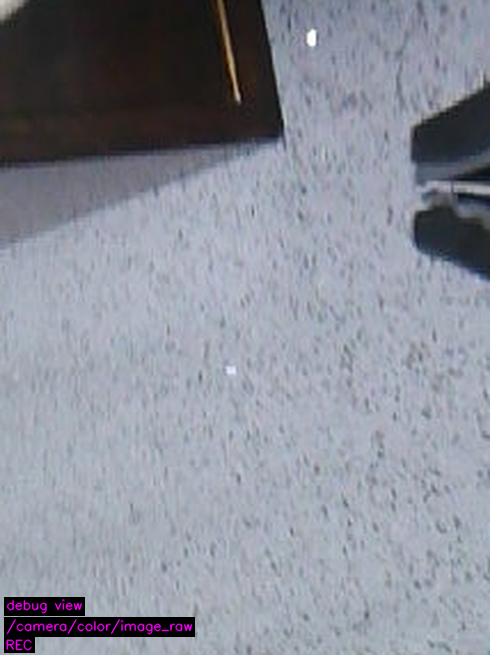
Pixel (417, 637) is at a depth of 0.30 m.
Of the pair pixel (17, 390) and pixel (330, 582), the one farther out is pixel (17, 390).
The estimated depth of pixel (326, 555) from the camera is 0.33 m.
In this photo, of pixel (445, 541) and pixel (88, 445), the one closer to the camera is pixel (445, 541).
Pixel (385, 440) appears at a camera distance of 0.30 m.
